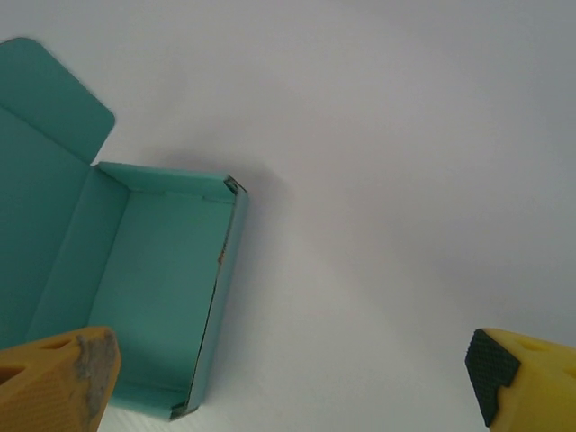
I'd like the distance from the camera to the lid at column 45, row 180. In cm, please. around 20.7 cm
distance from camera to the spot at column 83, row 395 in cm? around 8.2 cm
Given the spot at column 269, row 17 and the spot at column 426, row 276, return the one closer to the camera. the spot at column 426, row 276
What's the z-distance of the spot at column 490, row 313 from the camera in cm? around 21.8 cm
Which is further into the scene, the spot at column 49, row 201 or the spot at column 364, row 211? the spot at column 364, row 211
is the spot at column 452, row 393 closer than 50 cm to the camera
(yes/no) yes
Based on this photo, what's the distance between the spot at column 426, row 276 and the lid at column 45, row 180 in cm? around 24.5 cm
